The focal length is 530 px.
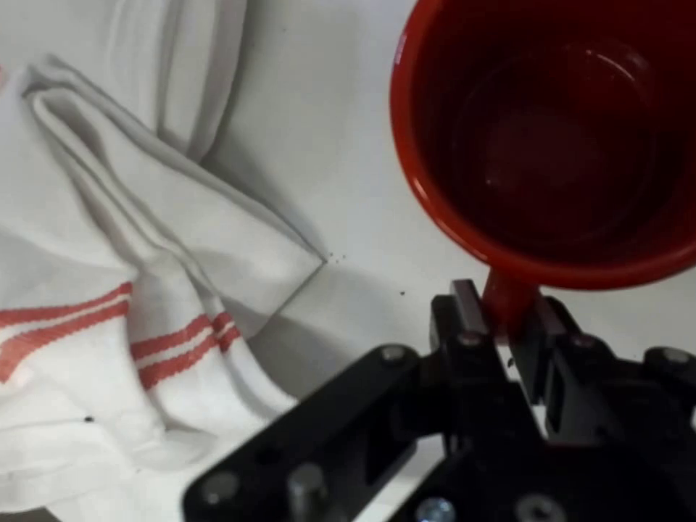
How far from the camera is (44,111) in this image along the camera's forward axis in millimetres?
201

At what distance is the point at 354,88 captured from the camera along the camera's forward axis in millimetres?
216

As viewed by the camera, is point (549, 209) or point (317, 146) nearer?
point (549, 209)

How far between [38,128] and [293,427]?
0.165 m

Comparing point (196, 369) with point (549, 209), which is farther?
point (196, 369)

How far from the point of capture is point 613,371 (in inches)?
4.45

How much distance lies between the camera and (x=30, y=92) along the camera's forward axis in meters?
0.201

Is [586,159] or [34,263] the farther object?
[34,263]

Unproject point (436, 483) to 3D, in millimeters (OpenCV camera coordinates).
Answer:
(15, 37, 88)

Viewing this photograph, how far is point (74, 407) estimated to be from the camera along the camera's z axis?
248 millimetres

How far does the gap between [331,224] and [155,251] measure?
0.076 m

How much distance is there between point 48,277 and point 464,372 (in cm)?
19.3

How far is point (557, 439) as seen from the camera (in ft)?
0.399

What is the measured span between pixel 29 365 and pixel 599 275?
0.199m

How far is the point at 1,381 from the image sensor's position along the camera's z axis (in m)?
0.279

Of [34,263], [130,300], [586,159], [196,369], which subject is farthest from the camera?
[34,263]

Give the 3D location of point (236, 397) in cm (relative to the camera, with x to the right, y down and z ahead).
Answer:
(-3.7, 4.6, 18.1)

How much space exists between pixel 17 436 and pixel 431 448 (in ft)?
0.601

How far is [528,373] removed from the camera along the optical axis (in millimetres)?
140

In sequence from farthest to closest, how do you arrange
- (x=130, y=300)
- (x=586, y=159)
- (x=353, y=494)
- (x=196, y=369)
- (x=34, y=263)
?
(x=34, y=263)
(x=130, y=300)
(x=196, y=369)
(x=586, y=159)
(x=353, y=494)

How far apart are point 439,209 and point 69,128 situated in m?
0.156

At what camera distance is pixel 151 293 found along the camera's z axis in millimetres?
230

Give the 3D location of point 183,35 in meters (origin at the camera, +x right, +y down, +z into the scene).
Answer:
(-0.058, -0.080, 0.196)
